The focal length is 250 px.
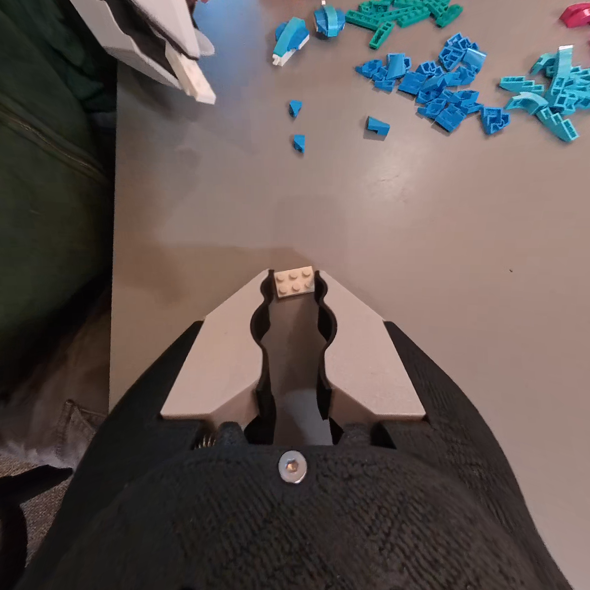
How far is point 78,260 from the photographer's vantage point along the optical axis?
20.1 cm

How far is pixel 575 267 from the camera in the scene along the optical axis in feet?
0.520

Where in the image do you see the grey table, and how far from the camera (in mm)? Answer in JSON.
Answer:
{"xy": [415, 287], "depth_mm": 155}

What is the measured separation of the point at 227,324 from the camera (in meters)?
0.093

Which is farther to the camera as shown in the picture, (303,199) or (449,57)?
(449,57)

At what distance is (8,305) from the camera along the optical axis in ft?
0.535

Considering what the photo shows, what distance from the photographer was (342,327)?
92 mm

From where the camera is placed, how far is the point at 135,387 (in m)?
0.071

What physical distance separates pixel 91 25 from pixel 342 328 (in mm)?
197

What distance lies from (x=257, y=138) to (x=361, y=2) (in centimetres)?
18.9

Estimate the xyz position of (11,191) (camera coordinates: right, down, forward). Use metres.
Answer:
(-0.184, -0.067, 0.161)

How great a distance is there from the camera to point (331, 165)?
181mm

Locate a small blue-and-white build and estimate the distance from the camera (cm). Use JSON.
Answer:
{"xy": [289, 41], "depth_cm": 20.2}

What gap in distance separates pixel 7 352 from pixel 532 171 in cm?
39.8

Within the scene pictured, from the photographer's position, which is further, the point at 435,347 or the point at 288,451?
the point at 435,347

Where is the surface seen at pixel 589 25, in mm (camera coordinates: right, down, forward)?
(270, -247, 227)

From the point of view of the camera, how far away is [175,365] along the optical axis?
0.077 meters

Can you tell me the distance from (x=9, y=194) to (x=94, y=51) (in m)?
0.148

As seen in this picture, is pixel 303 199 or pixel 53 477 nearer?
pixel 303 199
